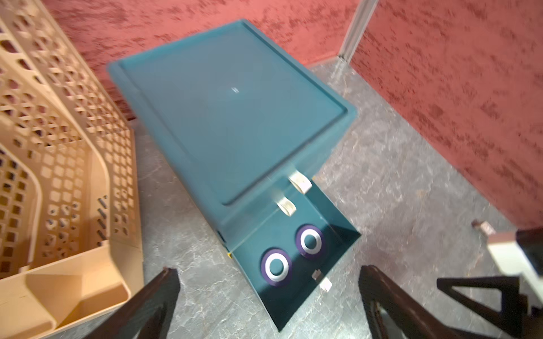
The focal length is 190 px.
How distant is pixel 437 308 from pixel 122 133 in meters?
0.650

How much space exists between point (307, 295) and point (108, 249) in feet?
0.888

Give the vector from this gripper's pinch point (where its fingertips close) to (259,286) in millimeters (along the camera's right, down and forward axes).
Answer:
(-16, 132, 220)

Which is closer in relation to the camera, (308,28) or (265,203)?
(265,203)

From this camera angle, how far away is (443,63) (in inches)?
18.87

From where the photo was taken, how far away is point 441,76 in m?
0.494

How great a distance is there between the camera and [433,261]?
371mm

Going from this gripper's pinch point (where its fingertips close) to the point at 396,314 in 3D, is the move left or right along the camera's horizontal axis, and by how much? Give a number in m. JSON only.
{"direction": "right", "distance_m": 0.047}

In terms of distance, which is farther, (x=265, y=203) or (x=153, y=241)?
(x=153, y=241)

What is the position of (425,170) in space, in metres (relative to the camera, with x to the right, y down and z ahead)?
(0.388, 0.005, 0.471)

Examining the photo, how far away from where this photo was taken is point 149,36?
35.9 centimetres

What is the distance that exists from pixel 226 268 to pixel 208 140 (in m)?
0.240

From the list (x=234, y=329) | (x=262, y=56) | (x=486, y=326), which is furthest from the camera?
(x=486, y=326)

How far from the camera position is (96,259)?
0.835 feet

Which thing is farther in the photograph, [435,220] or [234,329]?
[435,220]

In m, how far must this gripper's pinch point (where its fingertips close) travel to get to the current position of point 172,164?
0.118

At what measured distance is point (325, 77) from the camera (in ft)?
1.938

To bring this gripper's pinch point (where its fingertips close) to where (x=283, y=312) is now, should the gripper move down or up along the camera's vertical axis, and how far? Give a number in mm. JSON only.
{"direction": "down", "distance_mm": 161}

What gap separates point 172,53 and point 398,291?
27.8cm

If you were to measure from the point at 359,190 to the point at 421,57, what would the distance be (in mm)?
400

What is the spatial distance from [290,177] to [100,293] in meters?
0.333

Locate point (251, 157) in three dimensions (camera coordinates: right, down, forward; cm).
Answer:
(-1.6, -0.9, 17.1)

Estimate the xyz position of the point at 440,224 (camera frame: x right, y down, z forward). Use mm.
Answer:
(369, 114, 409)

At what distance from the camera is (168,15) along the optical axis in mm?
351

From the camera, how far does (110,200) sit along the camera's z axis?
0.273m

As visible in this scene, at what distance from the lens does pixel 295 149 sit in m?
0.180

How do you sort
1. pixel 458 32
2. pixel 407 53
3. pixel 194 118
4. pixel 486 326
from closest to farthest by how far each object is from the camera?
pixel 194 118
pixel 486 326
pixel 458 32
pixel 407 53
